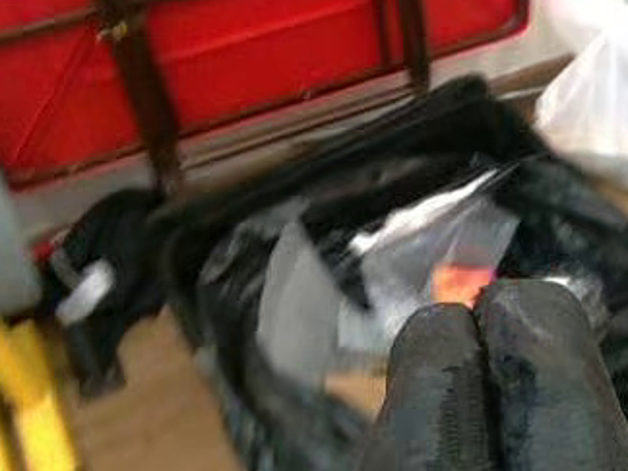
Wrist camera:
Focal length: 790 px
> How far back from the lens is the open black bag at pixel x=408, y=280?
88.9 centimeters
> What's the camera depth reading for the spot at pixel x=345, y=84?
119.2 centimeters
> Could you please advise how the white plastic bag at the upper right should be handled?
Grip it gently to avoid tearing.
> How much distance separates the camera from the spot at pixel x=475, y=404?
7.6 centimeters
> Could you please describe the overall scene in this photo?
The gripper's dark fingers are reaching over a large open black bag or bin liner holding clear and whitish plastic and something orange. Behind it is a bright red surface with dark bars across it, and a white plastic bag sits at the upper right. The picture is blurry, with a brown floor and something yellow at the lower left.
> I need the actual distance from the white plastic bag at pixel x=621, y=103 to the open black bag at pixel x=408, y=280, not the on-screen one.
52.9 centimeters
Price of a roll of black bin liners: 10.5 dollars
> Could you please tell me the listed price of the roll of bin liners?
10.5 dollars
